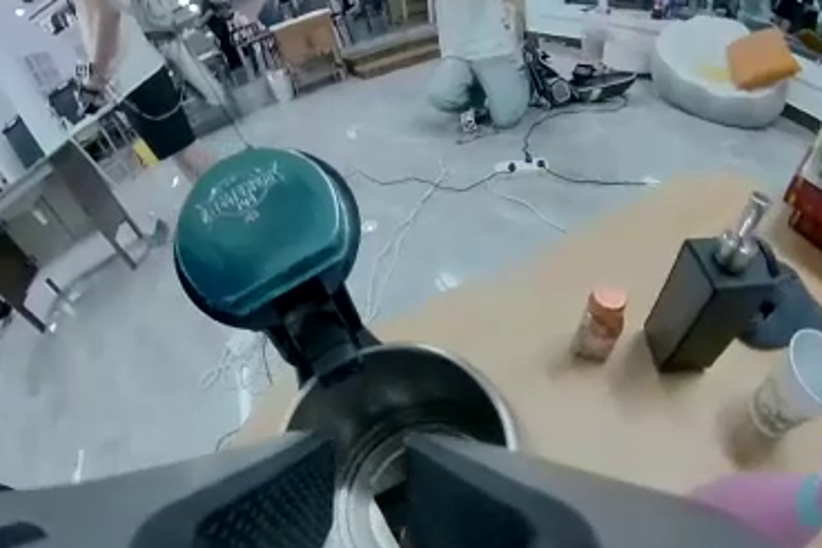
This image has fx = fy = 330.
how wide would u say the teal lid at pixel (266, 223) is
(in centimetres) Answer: 7.9 centimetres
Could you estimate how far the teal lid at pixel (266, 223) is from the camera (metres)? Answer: 0.136 metres
